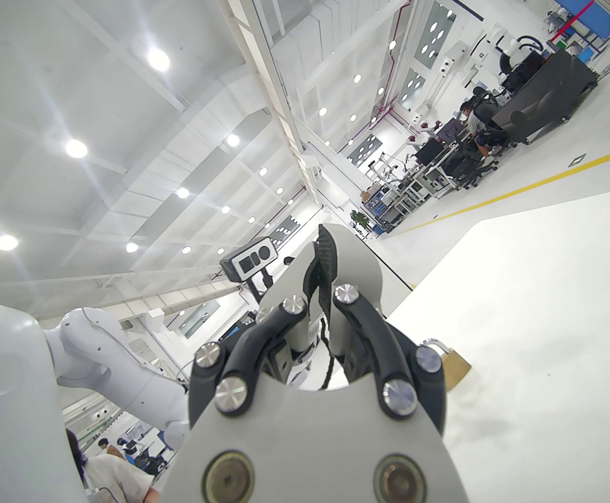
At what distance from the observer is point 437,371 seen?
77mm

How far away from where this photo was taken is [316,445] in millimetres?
56

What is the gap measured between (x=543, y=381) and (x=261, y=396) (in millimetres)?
282

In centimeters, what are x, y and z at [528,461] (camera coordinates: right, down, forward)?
(17.5, 17.8, 15.7)

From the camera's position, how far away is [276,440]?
0.06 metres

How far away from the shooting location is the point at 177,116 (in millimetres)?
3272

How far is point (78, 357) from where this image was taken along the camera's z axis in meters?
0.39

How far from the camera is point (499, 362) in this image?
25.6cm

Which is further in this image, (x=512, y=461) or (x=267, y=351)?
(x=512, y=461)

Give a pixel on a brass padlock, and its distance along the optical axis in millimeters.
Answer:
[455, 370], 285 millimeters

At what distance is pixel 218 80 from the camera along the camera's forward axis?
3.41 meters

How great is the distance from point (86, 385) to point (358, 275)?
2.038 feet

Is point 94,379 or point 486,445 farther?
point 94,379

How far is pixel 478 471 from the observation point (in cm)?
18.7

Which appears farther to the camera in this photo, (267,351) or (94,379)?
(94,379)

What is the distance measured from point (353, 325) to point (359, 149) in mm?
7459

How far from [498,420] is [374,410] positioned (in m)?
0.26

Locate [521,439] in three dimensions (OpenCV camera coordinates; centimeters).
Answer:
(18.3, 17.4, 17.6)
